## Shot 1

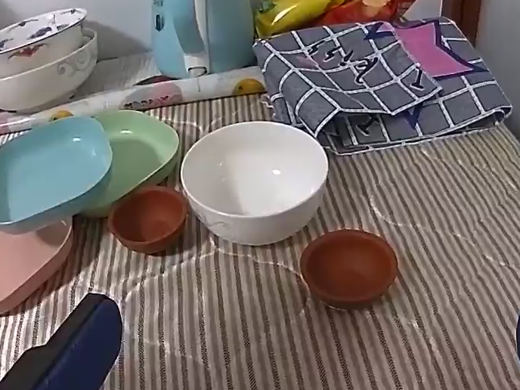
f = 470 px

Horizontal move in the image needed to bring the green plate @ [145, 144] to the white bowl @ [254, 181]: right.
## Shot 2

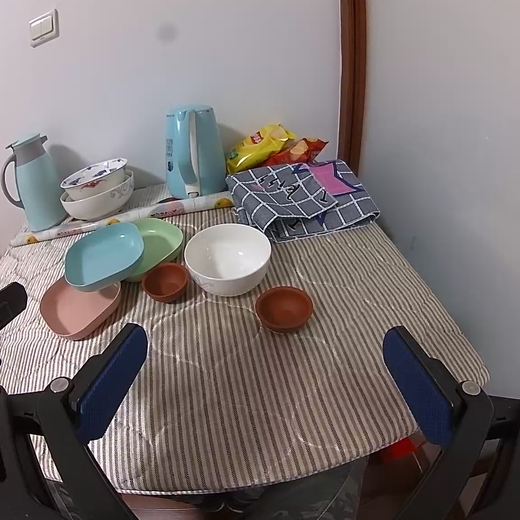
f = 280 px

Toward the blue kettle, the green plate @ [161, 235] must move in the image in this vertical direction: up.
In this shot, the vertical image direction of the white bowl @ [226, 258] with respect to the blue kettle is down.
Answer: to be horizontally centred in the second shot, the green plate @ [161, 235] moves right.
